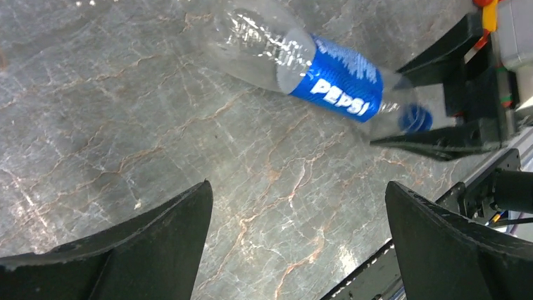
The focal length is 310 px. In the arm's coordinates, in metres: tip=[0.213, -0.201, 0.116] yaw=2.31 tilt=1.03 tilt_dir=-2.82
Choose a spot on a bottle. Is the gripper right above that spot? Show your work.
Bottle: pixel (261, 48)
Where the gripper would land: (223, 177)
Error right in the image ~ 0.007 m
Error up in the image ~ 0.087 m
Image right, in the arm's axes = (cos(yaw), sin(yaw)) = (cos(2.31), sin(2.31)) = (-0.674, 0.739)
Image up, in the arm's axes = (-sin(yaw), cos(yaw)) = (-0.739, -0.674)
Move = error right * image right + error up * image up = 0.007 * (-0.674, 0.739) + 0.087 * (-0.739, -0.674) = (-0.069, -0.053) m
New position = tip + move = (0.213, -0.201) + (-0.069, -0.053) = (0.144, -0.254) m
Distance to move = sqrt((-0.069)**2 + (-0.053)**2) = 0.087 m
Lined up (within 0.02 m)? 0.087 >= 0.02, so no
